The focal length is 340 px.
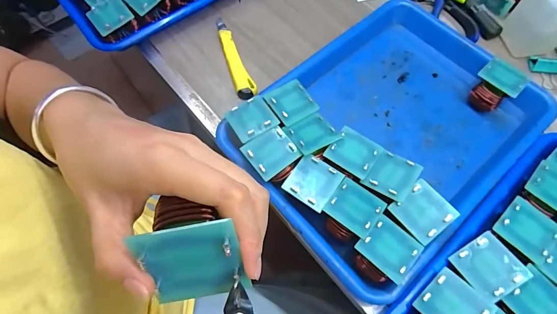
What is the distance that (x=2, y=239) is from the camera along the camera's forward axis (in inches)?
7.37

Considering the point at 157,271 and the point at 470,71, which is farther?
the point at 470,71

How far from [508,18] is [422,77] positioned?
0.15 m

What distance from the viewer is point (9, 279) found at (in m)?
0.18

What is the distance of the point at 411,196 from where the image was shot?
0.32 meters

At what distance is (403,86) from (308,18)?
6.69 inches

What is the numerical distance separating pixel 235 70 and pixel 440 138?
26.9 centimetres

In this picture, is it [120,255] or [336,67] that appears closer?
[120,255]

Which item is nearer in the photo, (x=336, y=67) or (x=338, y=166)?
(x=338, y=166)

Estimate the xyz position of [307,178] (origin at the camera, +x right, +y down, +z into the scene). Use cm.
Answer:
(2.9, 2.1, 33.0)

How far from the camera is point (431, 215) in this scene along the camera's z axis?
0.31 m

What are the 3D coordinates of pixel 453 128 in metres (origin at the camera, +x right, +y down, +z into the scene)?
(0.215, -0.035, 0.410)

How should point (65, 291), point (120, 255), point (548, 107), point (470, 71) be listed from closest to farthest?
point (120, 255) < point (65, 291) < point (548, 107) < point (470, 71)

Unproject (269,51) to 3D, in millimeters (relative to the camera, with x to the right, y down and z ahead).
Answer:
(-13, -143, 456)

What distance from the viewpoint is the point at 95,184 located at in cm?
16.1

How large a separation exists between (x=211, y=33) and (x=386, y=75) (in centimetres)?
24.8

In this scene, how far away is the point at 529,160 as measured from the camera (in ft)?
1.19

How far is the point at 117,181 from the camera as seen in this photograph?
15.8 centimetres

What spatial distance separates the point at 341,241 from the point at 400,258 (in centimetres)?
6.1

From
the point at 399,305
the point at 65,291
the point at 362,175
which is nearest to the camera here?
the point at 65,291

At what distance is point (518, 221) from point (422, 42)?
0.27 metres

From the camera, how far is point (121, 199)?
16.4cm

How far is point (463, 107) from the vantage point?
16.77 inches
